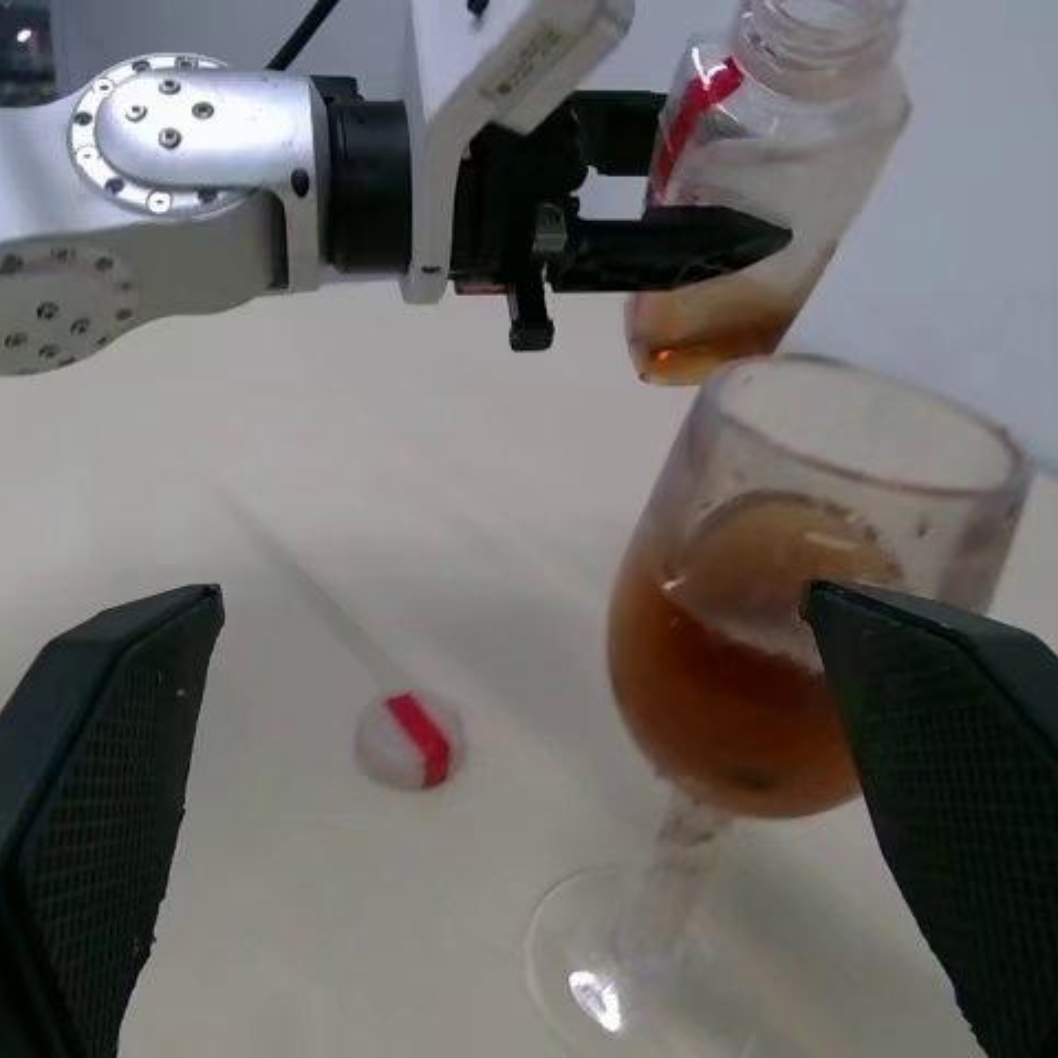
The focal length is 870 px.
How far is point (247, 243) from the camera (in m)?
0.24
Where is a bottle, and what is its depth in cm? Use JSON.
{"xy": [783, 122], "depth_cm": 23.2}
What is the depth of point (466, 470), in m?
0.50
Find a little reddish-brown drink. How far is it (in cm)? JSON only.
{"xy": [715, 666], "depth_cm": 18.2}
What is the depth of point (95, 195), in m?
0.22
